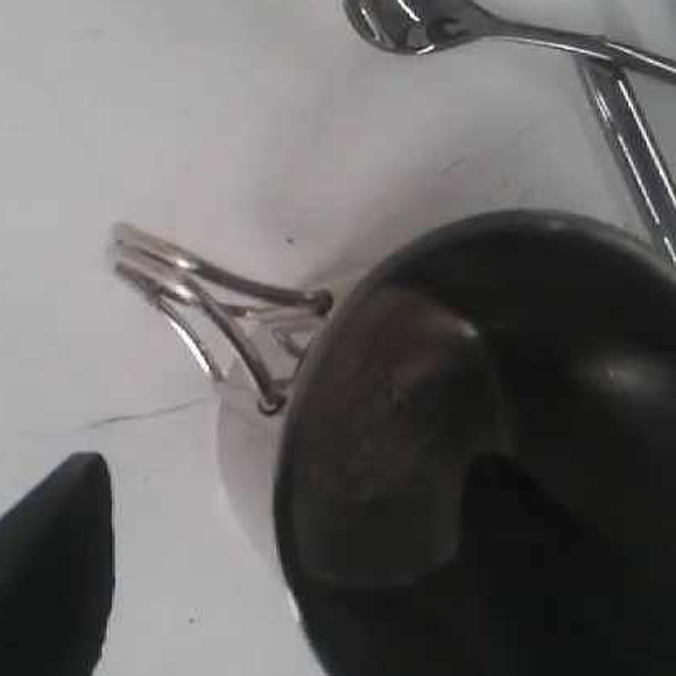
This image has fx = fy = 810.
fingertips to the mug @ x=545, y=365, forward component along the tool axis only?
5.6 centimeters
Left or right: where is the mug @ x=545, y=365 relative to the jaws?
right
